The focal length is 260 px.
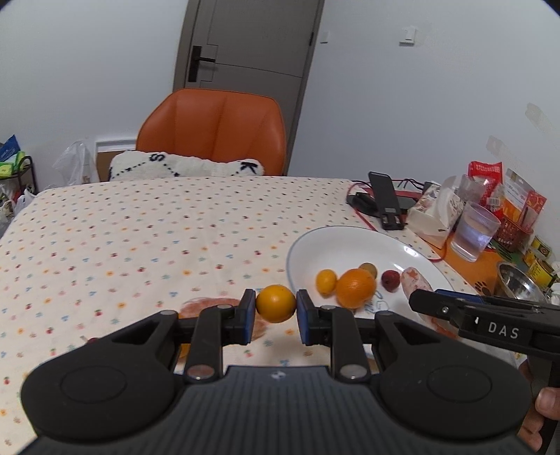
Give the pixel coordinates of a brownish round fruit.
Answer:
[368, 268]

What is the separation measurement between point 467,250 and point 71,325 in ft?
2.024

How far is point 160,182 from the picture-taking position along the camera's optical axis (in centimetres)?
44.3

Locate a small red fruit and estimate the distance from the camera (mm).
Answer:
(390, 278), 285 mm

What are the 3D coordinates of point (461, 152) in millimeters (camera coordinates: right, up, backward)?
(671, 298, -749)

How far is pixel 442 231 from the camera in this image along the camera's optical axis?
1.341 ft

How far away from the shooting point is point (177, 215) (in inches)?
14.13

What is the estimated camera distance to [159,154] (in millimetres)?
681

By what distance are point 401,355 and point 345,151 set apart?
1.418m

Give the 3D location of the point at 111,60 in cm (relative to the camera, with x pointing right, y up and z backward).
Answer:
(-97.9, 102.3, -103.5)

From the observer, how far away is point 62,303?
7.29 inches

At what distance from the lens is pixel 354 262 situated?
0.320 metres

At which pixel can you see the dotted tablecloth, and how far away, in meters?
[139, 238], 0.298 meters

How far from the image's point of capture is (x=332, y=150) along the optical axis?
1.454 m

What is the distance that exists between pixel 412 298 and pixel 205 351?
0.163 m

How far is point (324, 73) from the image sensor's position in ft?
4.664

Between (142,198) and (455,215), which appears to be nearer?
(142,198)

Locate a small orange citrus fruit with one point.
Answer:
(275, 303)

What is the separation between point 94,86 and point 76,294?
1.569m

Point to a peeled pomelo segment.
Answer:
(206, 306)

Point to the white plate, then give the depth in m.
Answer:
(350, 245), 0.328 m

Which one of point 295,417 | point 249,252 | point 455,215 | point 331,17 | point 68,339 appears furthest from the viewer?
point 331,17

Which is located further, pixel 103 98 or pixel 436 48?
pixel 103 98
